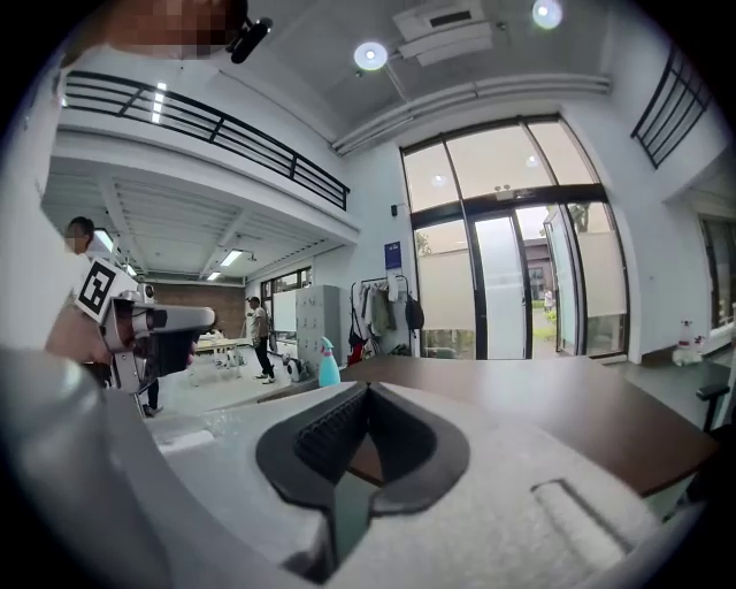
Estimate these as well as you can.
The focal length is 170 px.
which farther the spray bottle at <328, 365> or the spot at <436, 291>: The spot at <436, 291>.
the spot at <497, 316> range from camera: 7 feet.
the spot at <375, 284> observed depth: 9 feet.
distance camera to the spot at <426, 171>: 9 feet.
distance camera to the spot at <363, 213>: 10 feet.
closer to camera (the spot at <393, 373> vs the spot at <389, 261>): The spot at <393, 373>.
